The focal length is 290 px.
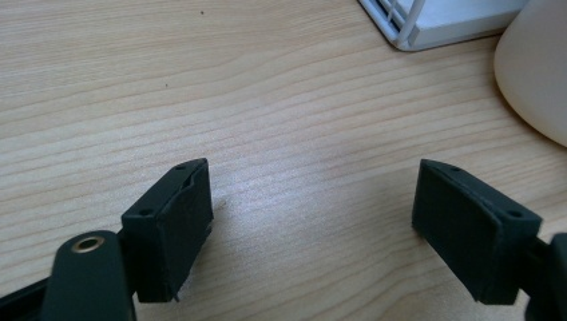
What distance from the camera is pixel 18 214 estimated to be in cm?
10.4

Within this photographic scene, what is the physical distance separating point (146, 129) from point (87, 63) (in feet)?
0.181

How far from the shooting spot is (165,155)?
0.116 m

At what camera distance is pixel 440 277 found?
94 mm

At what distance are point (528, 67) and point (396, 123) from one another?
5.3 centimetres

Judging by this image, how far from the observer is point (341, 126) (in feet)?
0.405

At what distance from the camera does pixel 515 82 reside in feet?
0.390

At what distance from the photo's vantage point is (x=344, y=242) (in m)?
0.100

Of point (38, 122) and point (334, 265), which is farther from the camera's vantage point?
point (38, 122)

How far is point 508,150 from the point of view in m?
0.118

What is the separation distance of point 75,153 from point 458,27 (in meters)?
0.178

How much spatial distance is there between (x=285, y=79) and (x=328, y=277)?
3.47 inches

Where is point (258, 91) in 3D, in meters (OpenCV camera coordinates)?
(-0.011, -0.032, 0.133)

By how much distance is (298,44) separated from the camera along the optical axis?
0.149 m

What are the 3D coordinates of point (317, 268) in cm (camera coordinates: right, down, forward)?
(1.1, 3.5, 9.6)

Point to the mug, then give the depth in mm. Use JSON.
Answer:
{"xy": [539, 80], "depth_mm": 110}

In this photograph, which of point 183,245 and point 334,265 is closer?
point 183,245

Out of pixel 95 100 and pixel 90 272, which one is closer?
pixel 90 272
